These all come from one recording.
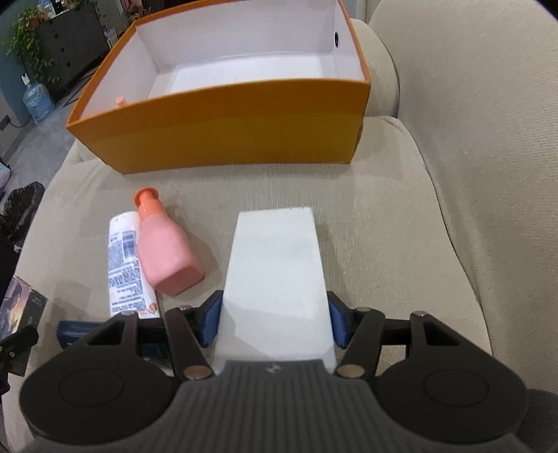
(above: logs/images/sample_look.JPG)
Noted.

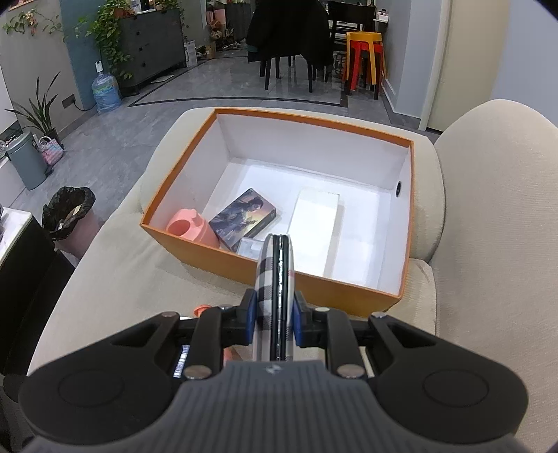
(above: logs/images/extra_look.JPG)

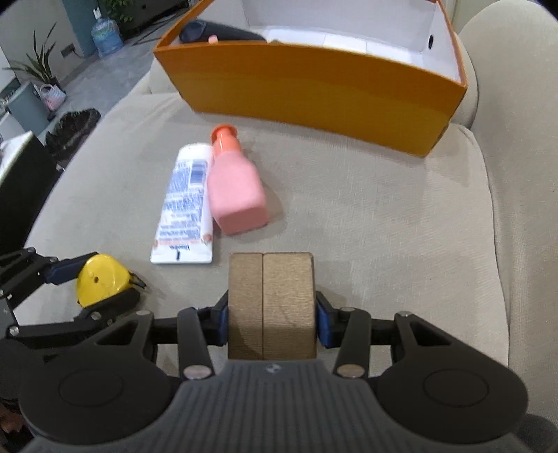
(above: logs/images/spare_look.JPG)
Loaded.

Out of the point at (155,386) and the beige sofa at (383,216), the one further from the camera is the beige sofa at (383,216).
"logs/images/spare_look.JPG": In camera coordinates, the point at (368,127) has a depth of 23.4 cm.
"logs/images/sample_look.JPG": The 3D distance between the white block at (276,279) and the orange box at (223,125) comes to 15.0 cm.
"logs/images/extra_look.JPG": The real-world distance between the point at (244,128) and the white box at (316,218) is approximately 17.8 cm.
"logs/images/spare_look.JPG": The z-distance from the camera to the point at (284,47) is 17.0 cm.
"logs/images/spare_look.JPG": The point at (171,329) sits 8.5 cm from the camera.
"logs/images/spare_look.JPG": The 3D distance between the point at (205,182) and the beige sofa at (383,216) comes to 15.7 cm.
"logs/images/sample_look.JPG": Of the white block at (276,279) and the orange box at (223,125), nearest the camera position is the white block.
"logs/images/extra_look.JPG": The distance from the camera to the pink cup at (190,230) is 31.4 cm.
